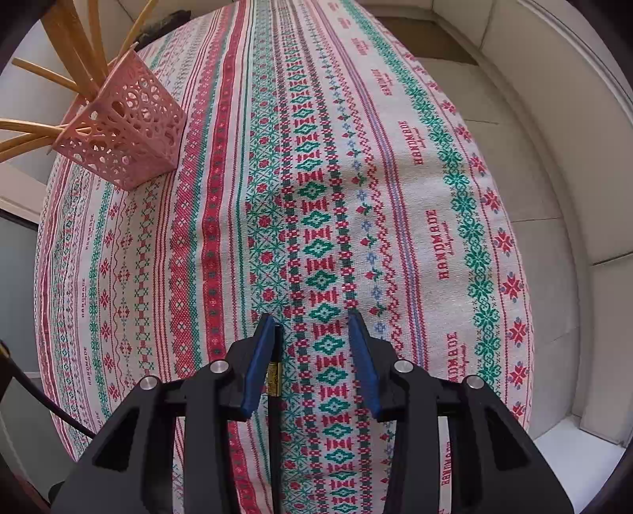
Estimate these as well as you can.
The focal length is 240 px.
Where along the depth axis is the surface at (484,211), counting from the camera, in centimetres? Maybe 12.4 centimetres.
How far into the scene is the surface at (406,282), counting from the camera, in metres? Roughly 0.125 metres from the viewpoint.
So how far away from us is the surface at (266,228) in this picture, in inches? Maybe 5.7 inches.
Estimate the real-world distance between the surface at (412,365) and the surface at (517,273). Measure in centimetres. Somewhere around 10.4 centimetres.
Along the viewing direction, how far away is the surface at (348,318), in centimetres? The surface at (348,318) sits about 12.5 centimetres away.
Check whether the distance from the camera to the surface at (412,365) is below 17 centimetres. yes
